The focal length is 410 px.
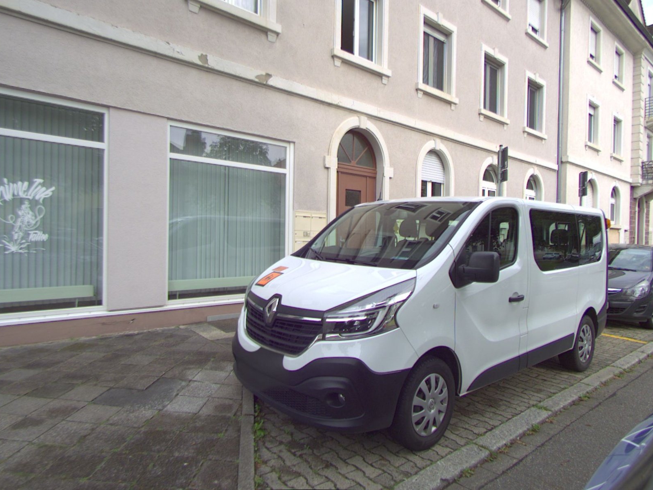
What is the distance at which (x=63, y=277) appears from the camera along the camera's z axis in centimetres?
526

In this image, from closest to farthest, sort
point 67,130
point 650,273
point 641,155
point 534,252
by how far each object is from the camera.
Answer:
point 534,252
point 67,130
point 650,273
point 641,155

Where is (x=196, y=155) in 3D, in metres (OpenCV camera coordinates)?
(-1.98, -1.31, 6.09)

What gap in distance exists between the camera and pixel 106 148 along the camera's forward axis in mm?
5289

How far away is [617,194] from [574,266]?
17932mm

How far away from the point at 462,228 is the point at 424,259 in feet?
1.85

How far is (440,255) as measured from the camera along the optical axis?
3.10m

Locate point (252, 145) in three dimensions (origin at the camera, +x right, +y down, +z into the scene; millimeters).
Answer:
(-1322, -1707, 7122)

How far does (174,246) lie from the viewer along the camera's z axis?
246 inches

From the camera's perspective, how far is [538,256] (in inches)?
157

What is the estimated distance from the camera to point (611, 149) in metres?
17.7

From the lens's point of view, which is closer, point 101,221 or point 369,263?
point 369,263

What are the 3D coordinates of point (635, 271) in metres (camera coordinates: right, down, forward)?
(5.75, 0.47, 7.81)

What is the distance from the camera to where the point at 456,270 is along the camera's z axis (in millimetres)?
3108

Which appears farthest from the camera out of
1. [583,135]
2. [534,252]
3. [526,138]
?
[583,135]

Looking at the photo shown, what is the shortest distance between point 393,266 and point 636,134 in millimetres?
22469

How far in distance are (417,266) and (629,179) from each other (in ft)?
69.8

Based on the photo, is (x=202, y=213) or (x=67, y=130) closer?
(x=67, y=130)

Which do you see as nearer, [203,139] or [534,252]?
[534,252]

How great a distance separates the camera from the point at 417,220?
4965 mm

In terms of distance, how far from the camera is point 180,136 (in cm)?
628

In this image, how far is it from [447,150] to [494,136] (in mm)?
2475

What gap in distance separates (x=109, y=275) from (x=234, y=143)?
9.57 ft
